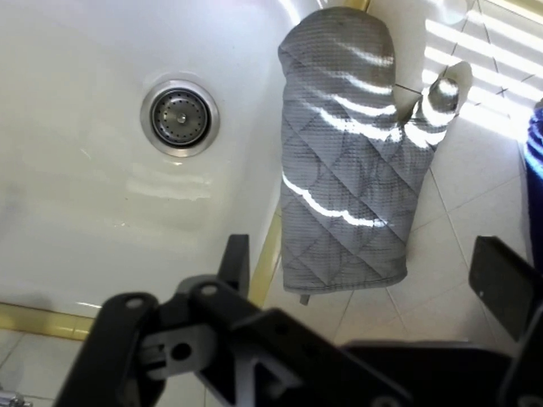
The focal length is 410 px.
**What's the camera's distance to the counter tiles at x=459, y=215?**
The counter tiles at x=459, y=215 is at a depth of 514 mm.

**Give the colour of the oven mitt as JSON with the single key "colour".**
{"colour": "grey"}

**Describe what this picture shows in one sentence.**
A grey quilted oven mitt lies across pale tiles and the edge of a white sink, with streaks of bright sunlight falling over it and black gripper parts in the foreground.

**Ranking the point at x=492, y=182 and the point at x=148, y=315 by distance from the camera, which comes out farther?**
Comparing the point at x=148, y=315 and the point at x=492, y=182, the more distant object is the point at x=492, y=182.

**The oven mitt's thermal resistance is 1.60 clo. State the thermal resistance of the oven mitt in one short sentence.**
The oven mitt's thermal resistance is 1.60 clo.

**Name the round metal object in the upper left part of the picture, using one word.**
Drain

